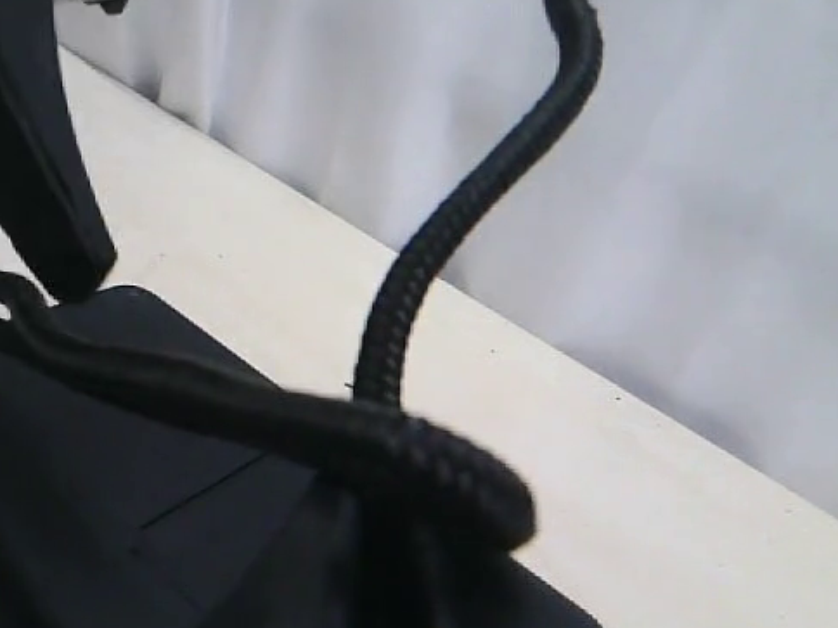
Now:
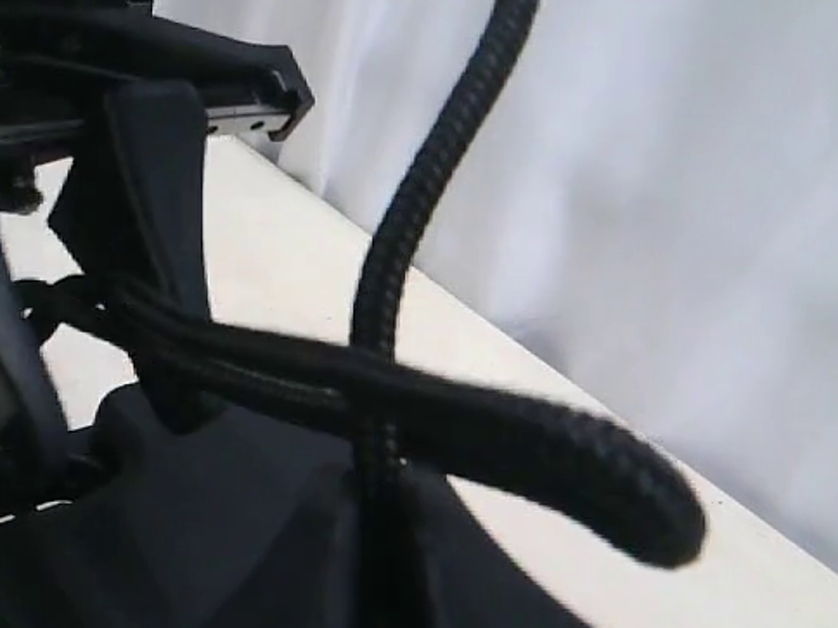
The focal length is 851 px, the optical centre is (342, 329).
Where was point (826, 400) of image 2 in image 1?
[711, 288]
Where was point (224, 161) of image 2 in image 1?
[102, 104]
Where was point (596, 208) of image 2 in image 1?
[481, 119]
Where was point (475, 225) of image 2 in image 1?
[365, 149]
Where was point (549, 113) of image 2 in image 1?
[427, 24]
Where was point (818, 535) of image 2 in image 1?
[713, 420]
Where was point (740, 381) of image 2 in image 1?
[630, 279]
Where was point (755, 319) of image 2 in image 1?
[640, 215]
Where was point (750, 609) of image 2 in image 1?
[650, 496]
